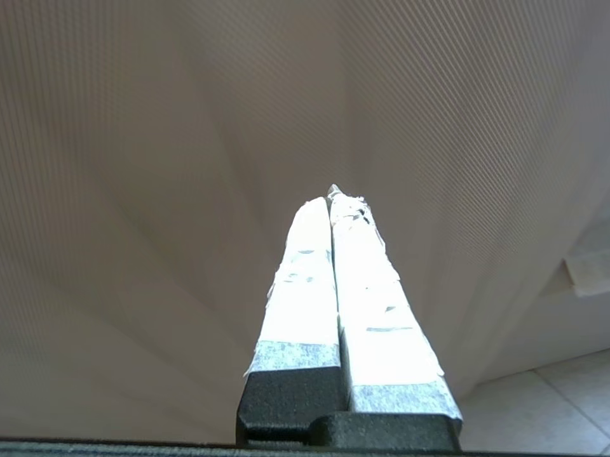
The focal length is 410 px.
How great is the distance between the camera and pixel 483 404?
76.6cm

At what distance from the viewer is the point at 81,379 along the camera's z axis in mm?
349

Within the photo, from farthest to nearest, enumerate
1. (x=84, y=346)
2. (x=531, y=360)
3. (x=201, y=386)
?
(x=531, y=360) > (x=201, y=386) > (x=84, y=346)

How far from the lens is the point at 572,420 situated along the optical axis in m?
0.731

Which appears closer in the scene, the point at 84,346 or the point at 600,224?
the point at 84,346

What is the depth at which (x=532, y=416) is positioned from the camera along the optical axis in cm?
74.4

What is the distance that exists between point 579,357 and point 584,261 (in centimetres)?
44.2

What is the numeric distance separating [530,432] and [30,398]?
779 mm

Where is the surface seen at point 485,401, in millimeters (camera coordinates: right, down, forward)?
(339, 326, 770)

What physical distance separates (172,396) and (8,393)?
0.146 meters

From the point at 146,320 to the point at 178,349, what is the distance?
5.8 cm

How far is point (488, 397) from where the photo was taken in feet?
2.538

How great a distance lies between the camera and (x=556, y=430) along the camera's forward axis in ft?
2.385

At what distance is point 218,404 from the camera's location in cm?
47.3

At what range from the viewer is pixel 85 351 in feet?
1.030

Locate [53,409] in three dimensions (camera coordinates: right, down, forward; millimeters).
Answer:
(-242, 174, 382)

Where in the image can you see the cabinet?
[110, 191]
